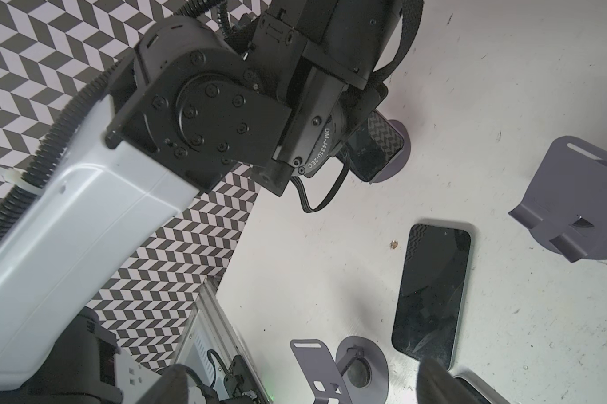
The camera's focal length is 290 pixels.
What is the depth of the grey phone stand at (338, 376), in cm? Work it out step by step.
Physical span ≈ 10.4 cm
Opposite edges: (306, 378), (388, 373)
Span in pixels = √((388 − 306)² + (378 − 373)²) = 82 px
Distance from the camera = focal length × physical span / span in pixels = 290 × 10.4 / 82 = 36.8 cm
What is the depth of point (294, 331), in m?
0.49
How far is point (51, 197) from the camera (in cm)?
15.2
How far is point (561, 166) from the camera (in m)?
0.21
